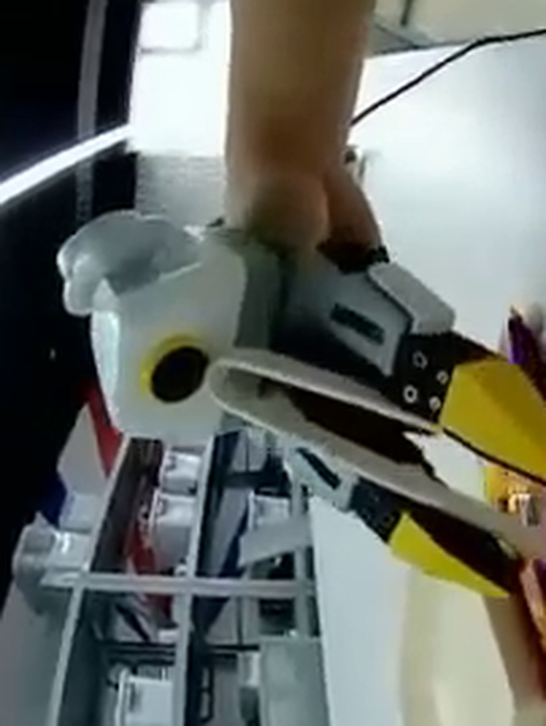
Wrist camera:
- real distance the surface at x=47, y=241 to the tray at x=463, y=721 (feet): 15.7
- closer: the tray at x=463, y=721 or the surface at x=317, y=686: tray at x=463, y=721
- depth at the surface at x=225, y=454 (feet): 12.7
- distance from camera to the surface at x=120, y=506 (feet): 10.8
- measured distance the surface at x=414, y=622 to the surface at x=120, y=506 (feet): 10.3
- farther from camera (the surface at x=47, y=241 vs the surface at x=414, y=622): surface at x=47, y=241
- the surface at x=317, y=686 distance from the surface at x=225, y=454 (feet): 6.9
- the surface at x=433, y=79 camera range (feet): 1.9
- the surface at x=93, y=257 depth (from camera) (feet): 0.7
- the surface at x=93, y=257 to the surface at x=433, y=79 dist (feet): 1.8
